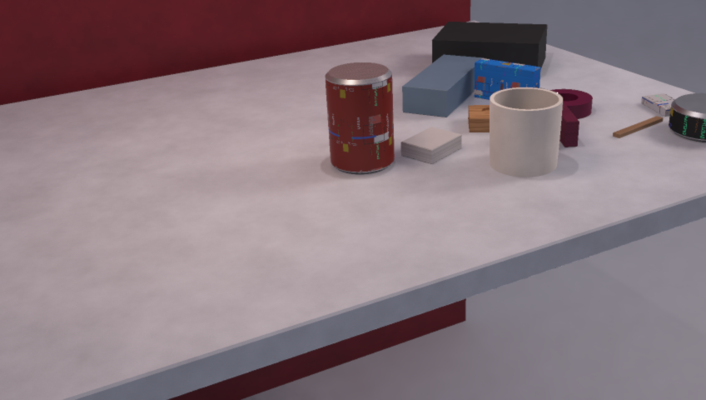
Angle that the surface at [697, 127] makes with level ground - 90°
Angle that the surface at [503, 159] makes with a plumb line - 2°
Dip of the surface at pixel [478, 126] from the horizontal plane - 90°
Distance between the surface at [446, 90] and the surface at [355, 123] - 21.2 cm
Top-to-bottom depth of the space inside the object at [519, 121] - 7.4 cm
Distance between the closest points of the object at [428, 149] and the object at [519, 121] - 4.4 cm
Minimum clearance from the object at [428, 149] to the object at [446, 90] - 8.2 cm
